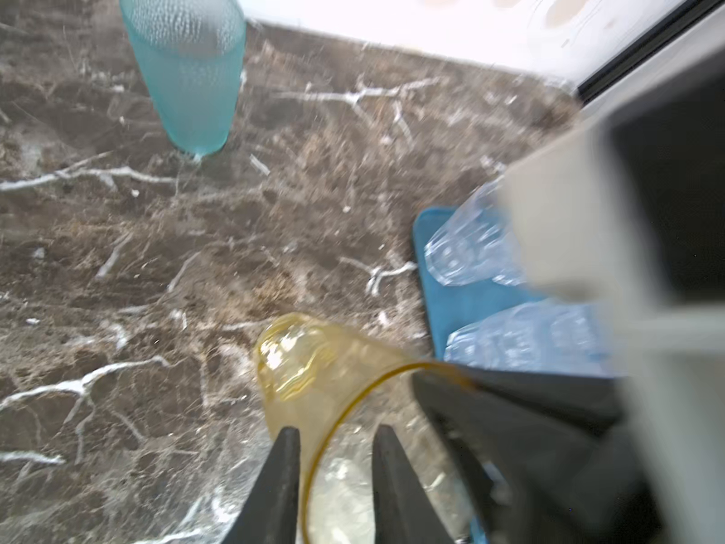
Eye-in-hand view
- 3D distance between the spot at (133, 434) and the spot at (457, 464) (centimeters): 23.3
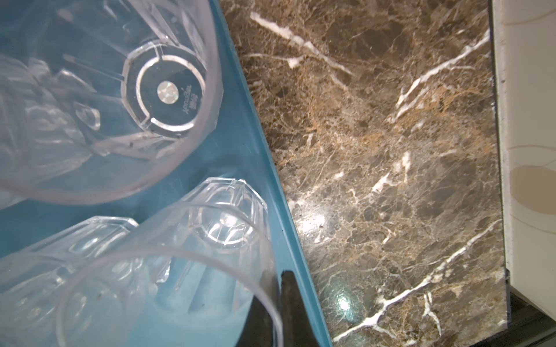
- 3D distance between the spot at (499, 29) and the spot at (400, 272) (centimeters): 21.9
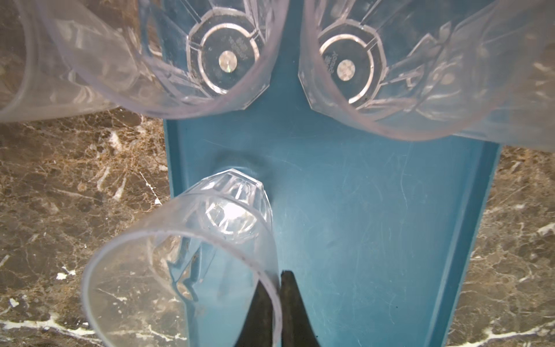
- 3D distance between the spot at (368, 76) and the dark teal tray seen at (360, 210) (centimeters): 10.4
